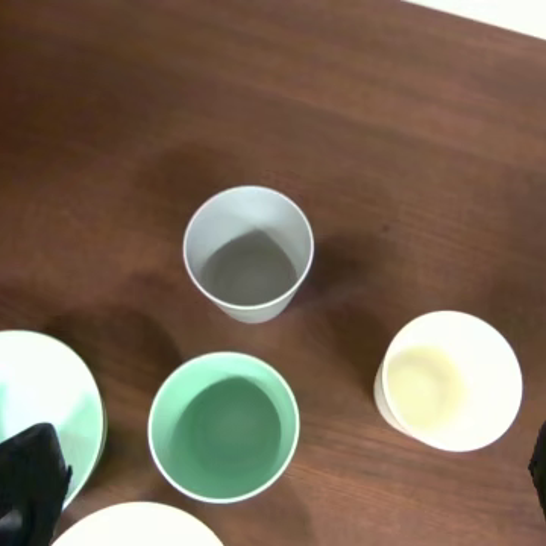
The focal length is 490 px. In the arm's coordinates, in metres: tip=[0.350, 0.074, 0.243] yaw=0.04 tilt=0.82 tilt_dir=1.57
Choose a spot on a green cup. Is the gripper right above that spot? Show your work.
Green cup: at (223, 417)
Spot straight below the gripper: (287, 455)
Error right in the image ~ -0.042 m
Error up in the image ~ 0.024 m
Image right, in the arm's axes = (cos(yaw), sin(yaw)) = (cos(0.04), sin(0.04)) = (0.999, 0.040)
Image up, in the arm's axes = (-sin(yaw), cos(yaw)) = (-0.040, 0.999)
Move = error right * image right + error up * image up = -0.042 * (0.999, 0.040) + 0.024 * (-0.040, 0.999) = (-0.043, 0.022) m
New position = tip + move = (0.350, 0.074) + (-0.043, 0.022) = (0.307, 0.096) m
Distance to move = sqrt((-0.043)**2 + 0.022**2) = 0.048 m
Lined up (within 0.02 m)? 0.048 >= 0.02, so no
